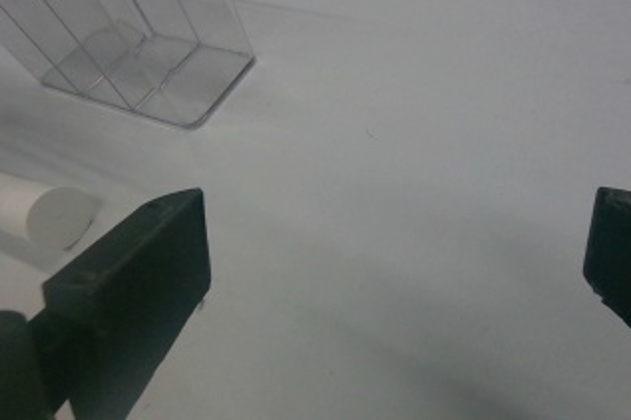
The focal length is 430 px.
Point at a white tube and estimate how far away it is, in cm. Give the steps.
Pixel: (44, 213)
Opposite edges: (3, 230), (16, 178)
Size in pixels = √((16 − 3)² + (230 − 178)²) = 54 px
Physical size ≈ 2.1 cm
Distance = focal length × physical size ÷ size in pixels = 430 × 2.1 ÷ 54 = 16.7 cm
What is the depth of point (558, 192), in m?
0.165
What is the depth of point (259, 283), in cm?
16.1
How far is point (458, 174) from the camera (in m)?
0.176
